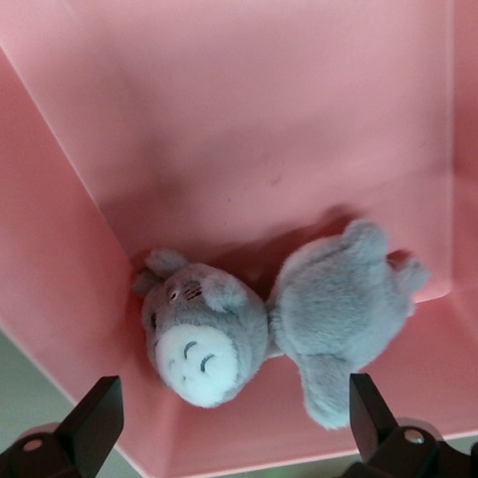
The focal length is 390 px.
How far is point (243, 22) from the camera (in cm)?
18.4
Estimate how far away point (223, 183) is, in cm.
23.3
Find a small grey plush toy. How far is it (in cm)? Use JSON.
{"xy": [340, 303], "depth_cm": 20.6}
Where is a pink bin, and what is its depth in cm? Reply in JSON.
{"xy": [222, 131], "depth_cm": 21.5}
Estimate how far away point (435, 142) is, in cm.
22.1
